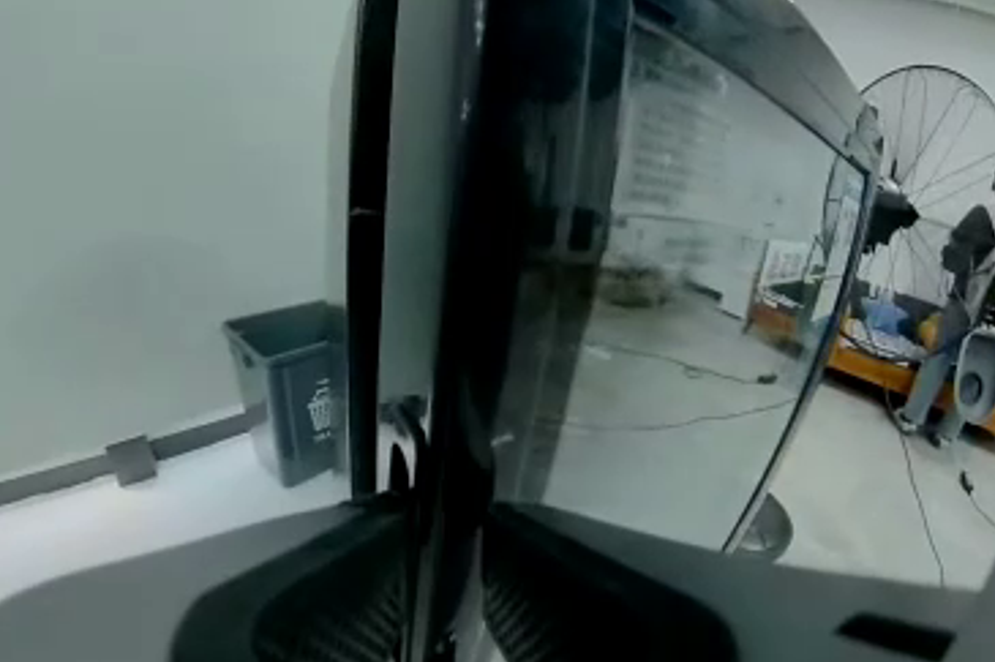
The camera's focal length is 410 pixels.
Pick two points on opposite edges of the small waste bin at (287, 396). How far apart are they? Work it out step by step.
True span ≈ 30.6 cm
Opposite edges: (282, 310), (318, 472)
Apparent span = sqrt((318 - 282)^2 + (472 - 310)^2) = 166 px
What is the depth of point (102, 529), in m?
0.51
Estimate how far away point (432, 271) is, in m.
0.09
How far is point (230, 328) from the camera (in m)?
0.63
